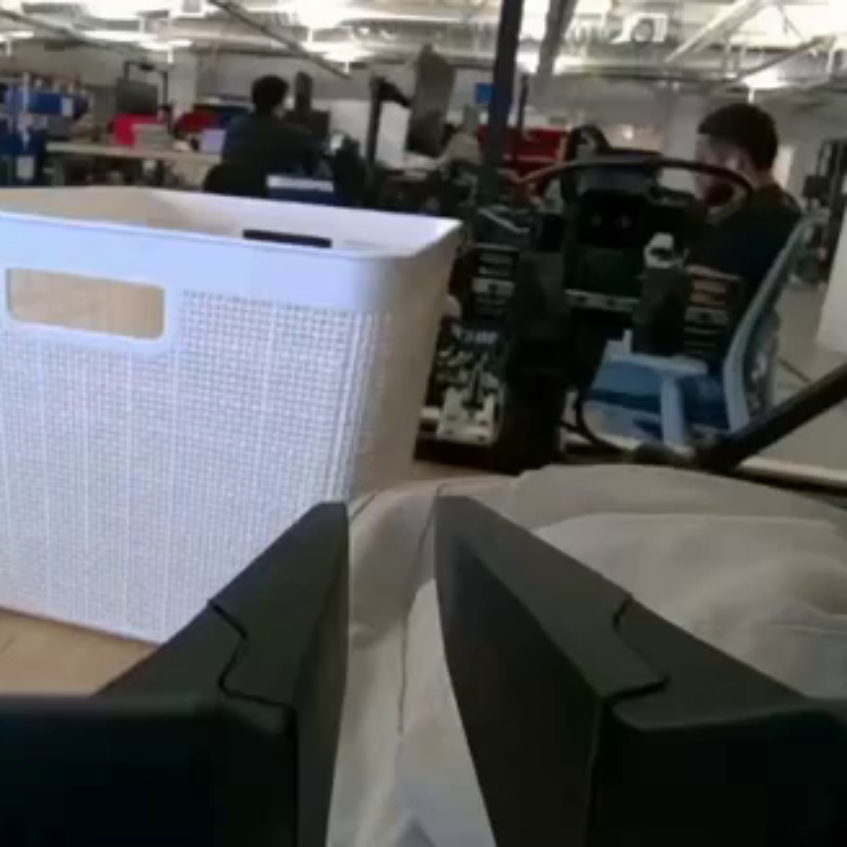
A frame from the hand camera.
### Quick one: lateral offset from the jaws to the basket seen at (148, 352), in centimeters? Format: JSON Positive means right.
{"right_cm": -9.0}

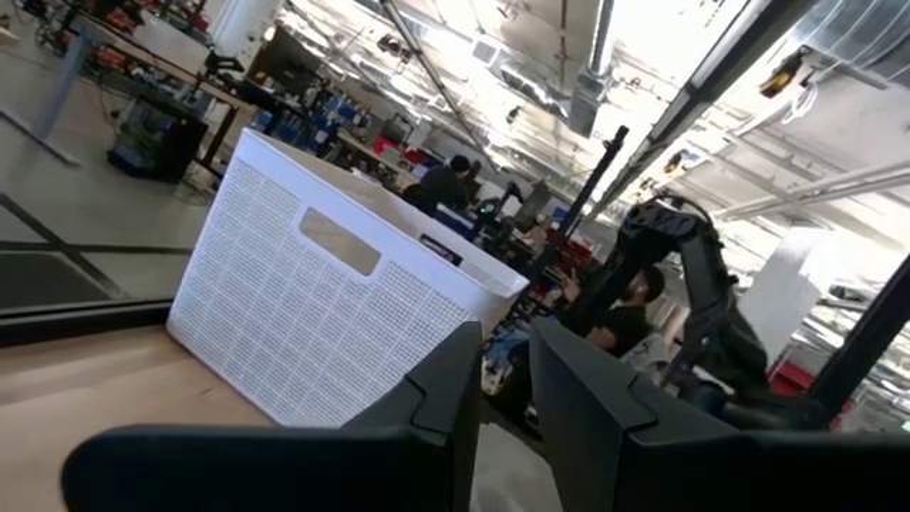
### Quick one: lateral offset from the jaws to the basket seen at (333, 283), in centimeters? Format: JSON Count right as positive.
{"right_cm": -12.2}

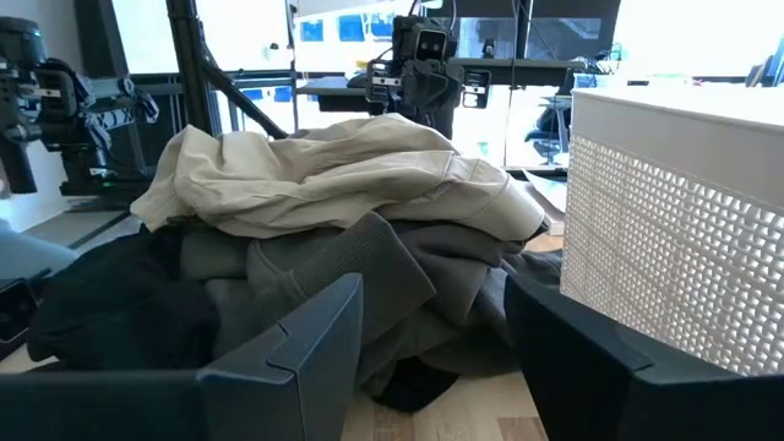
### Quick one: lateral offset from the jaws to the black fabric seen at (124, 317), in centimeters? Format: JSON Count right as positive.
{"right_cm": -18.5}

